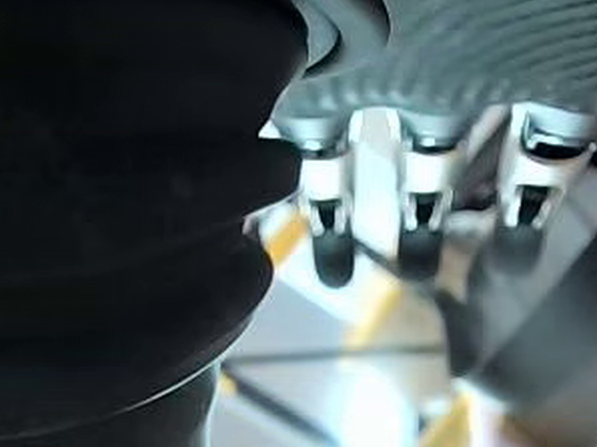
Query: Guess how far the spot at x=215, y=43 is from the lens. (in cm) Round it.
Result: Approximately 6 centimetres
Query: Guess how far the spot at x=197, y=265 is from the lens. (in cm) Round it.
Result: Approximately 7 centimetres
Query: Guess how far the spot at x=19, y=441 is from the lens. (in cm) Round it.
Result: Approximately 7 centimetres
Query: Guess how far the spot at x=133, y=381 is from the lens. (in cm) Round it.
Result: Approximately 6 centimetres
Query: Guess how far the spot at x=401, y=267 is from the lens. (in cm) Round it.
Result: Approximately 17 centimetres
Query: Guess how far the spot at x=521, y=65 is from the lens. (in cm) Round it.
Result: Approximately 9 centimetres
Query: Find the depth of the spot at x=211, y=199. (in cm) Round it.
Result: Approximately 6 centimetres
